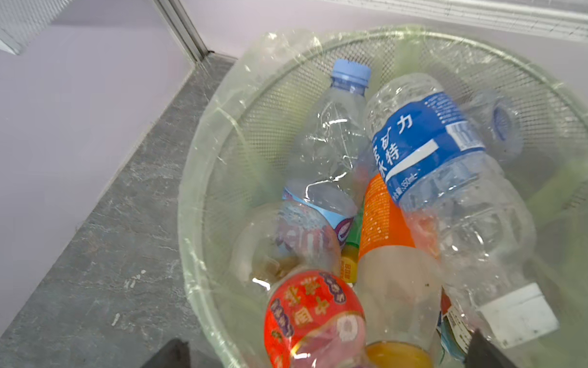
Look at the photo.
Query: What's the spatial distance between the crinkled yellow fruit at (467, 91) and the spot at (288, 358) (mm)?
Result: I can't find the crinkled yellow fruit in this picture.
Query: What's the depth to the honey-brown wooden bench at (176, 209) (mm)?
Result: I can't spot any honey-brown wooden bench.
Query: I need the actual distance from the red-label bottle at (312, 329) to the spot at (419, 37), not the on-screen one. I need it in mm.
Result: approx 215 millimeters
